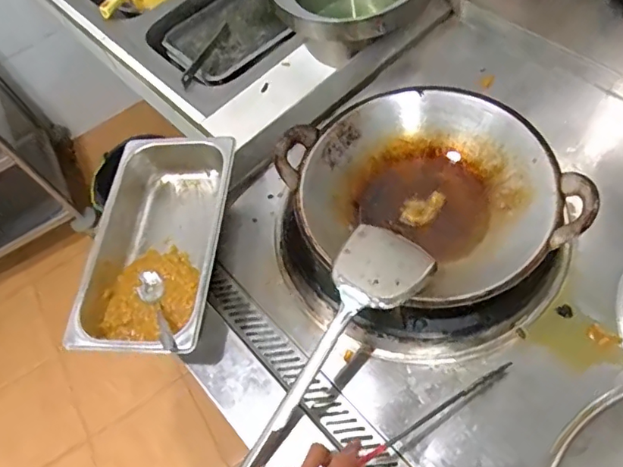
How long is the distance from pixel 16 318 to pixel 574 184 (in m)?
1.563

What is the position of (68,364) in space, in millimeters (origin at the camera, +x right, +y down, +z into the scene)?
(-742, 399, 1595)

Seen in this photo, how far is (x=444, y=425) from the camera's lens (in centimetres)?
63.1

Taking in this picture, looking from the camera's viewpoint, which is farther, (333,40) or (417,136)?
(333,40)

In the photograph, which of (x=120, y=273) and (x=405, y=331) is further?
(x=120, y=273)

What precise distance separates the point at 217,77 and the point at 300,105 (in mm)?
303

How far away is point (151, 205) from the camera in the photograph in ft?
2.681

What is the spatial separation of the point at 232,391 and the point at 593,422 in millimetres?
417

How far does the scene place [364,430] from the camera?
2.125 ft

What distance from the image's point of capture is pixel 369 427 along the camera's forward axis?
65.0 cm

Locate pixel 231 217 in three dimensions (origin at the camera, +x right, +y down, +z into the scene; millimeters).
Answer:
(-127, -26, 830)

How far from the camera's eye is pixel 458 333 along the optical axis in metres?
0.659

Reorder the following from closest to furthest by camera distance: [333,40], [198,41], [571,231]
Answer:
[571,231] < [333,40] < [198,41]

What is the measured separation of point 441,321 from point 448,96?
0.323 meters

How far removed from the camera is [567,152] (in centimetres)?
94.6

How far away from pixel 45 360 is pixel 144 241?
1.046 m

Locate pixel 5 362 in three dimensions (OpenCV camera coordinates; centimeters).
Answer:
(-92.3, 39.0, 157.6)

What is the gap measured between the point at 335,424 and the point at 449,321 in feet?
0.631

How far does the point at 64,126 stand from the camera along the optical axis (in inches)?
79.05

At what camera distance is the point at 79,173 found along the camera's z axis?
2110mm

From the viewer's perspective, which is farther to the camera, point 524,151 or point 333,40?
point 333,40

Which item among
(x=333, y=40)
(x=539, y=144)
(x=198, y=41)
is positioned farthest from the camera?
(x=198, y=41)

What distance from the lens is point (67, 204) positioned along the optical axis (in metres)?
1.612
